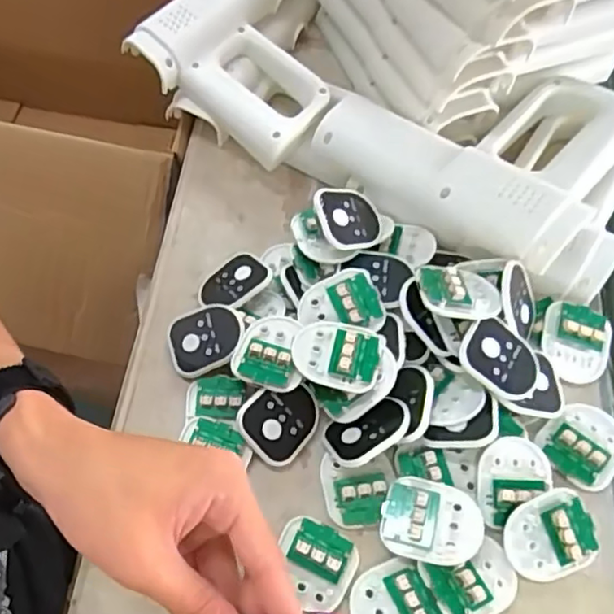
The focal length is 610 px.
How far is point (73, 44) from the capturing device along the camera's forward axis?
1.021 m

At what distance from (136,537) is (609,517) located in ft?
1.049

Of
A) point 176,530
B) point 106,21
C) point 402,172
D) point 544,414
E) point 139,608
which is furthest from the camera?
point 106,21

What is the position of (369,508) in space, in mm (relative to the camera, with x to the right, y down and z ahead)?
(38, 132, 403)

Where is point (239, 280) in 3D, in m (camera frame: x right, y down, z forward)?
(-0.054, -0.020, 0.469)

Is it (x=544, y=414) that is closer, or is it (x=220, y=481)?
(x=220, y=481)

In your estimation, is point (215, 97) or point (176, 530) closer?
point (176, 530)

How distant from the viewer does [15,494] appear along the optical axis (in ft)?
0.941

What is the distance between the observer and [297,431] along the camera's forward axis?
42.3 cm

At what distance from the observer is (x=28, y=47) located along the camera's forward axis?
103.2cm

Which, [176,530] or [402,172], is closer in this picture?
[176,530]

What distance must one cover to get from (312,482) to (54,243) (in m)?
0.345

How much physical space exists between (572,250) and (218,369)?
280mm

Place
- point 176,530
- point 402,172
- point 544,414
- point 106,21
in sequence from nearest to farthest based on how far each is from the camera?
point 176,530
point 544,414
point 402,172
point 106,21

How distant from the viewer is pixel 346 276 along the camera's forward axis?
1.474ft

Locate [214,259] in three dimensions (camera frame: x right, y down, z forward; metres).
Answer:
(-0.077, -0.038, 0.492)

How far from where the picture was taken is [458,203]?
0.484m

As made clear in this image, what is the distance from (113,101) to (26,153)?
1.944ft

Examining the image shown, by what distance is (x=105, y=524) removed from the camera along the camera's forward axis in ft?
0.796

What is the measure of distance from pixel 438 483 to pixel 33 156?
437mm

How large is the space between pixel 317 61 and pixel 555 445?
406mm

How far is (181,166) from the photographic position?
0.546 meters

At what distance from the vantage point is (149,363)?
44.6cm
